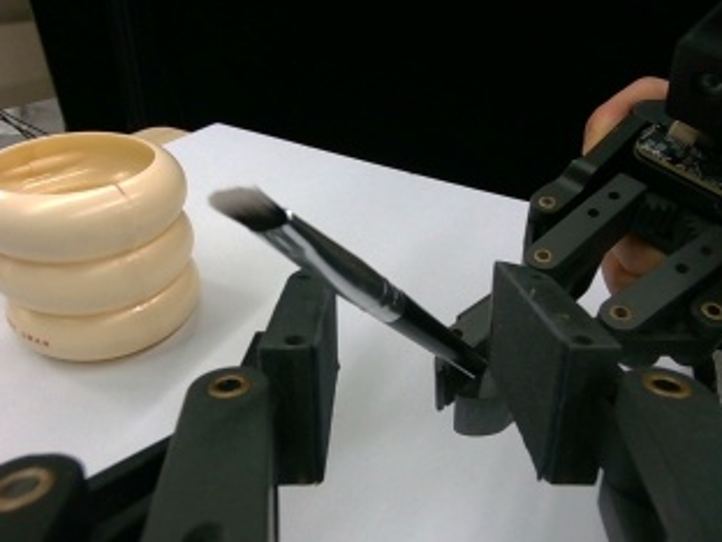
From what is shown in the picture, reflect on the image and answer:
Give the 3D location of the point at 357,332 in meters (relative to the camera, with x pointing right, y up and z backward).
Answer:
(-0.002, -0.038, -0.311)

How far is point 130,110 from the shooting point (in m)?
1.359

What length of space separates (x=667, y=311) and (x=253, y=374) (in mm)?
110

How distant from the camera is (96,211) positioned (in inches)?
9.02

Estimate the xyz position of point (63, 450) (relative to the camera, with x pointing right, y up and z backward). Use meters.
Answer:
(-0.136, -0.082, -0.232)

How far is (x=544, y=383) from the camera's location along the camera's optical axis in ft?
0.256

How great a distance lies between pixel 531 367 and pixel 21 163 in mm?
293

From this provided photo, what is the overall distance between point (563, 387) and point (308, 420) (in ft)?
0.126

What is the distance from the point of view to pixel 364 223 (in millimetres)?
419

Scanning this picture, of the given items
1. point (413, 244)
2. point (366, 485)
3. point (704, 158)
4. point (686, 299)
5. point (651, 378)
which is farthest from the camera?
point (413, 244)

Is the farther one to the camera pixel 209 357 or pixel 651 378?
pixel 209 357

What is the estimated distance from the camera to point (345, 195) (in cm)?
45.8

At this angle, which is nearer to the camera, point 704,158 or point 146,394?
point 704,158

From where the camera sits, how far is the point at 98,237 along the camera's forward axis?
0.233m

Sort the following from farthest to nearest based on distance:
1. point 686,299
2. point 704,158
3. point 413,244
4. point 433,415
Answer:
point 413,244
point 433,415
point 704,158
point 686,299

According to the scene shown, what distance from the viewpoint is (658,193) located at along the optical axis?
0.159 metres

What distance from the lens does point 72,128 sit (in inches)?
55.44

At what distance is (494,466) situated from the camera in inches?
9.41

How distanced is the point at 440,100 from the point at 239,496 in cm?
93.4

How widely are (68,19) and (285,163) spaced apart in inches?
42.05

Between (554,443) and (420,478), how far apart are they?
171 millimetres

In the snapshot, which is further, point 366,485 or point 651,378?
point 366,485

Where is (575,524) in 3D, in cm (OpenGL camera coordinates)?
(9.4, -11.2, -21.7)
